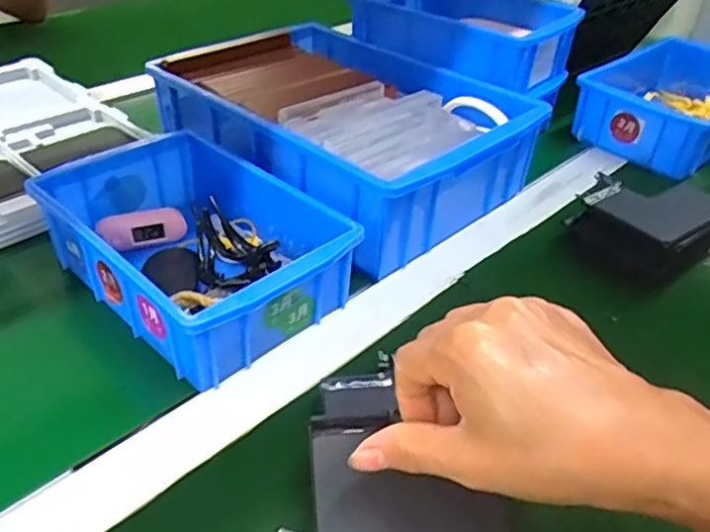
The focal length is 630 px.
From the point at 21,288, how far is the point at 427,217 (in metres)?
0.299

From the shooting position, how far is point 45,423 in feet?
1.488

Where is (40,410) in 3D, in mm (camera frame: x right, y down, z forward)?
(-225, 104, 454)

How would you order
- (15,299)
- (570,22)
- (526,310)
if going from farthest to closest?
(570,22) > (15,299) > (526,310)

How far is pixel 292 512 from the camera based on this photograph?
0.304 metres

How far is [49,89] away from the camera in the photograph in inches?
24.66

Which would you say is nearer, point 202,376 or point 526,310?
point 526,310

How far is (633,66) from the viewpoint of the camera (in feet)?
2.388

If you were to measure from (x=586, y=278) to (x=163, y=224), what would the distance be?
31.3cm

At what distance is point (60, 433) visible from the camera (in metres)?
0.456

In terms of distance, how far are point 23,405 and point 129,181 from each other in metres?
0.177

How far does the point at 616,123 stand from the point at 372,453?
1.548 feet

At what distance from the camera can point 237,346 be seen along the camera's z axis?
0.360m

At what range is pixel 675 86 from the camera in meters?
0.719

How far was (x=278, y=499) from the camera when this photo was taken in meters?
0.309

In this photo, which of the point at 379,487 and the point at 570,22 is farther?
the point at 570,22

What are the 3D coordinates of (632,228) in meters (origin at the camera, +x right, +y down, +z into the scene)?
(0.194, -0.026, 0.444)

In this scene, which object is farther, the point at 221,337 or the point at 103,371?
the point at 103,371

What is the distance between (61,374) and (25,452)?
2.26 inches

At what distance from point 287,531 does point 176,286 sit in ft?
0.619

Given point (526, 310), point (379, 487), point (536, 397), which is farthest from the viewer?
point (379, 487)

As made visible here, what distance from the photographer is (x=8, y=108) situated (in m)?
0.596

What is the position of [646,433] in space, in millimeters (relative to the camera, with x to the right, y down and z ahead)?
(103, 59, 224)
